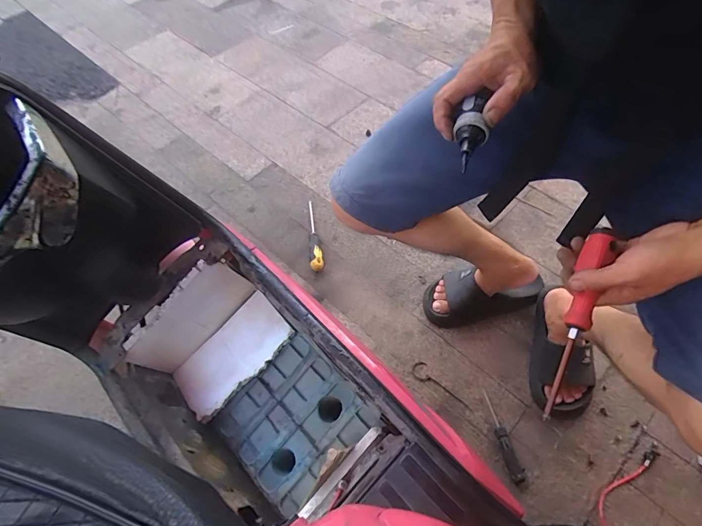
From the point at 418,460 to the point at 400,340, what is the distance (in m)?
0.44

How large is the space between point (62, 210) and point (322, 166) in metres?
0.78

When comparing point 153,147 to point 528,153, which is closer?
point 528,153

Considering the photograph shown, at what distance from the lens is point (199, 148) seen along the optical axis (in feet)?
3.90

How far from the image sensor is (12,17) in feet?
5.34

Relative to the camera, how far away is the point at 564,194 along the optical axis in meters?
0.98

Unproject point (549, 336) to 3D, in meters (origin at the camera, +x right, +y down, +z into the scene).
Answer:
(0.381, 0.142, 0.739)

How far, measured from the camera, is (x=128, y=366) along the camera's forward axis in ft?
1.92

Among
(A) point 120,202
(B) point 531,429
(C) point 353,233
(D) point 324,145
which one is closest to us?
(A) point 120,202

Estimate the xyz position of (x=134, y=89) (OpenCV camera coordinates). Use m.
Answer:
(-0.693, -0.557, 1.368)

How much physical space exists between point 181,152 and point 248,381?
0.83 metres

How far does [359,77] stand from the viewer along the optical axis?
1334mm

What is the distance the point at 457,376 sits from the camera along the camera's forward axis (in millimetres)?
782

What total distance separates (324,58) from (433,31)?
40.2 cm

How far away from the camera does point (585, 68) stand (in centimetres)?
41.3

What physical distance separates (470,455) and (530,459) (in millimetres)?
345

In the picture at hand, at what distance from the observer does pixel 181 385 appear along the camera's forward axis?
2.099ft

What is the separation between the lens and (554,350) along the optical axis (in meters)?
0.76

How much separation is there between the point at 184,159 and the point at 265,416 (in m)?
0.84

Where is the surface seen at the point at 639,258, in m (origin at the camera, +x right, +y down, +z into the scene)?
(0.274, -0.004, 0.361)

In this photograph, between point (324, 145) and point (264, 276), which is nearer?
point (264, 276)

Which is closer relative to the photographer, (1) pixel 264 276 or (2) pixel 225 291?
(1) pixel 264 276

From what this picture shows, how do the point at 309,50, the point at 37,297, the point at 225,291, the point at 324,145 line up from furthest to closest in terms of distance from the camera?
the point at 309,50 → the point at 324,145 → the point at 225,291 → the point at 37,297
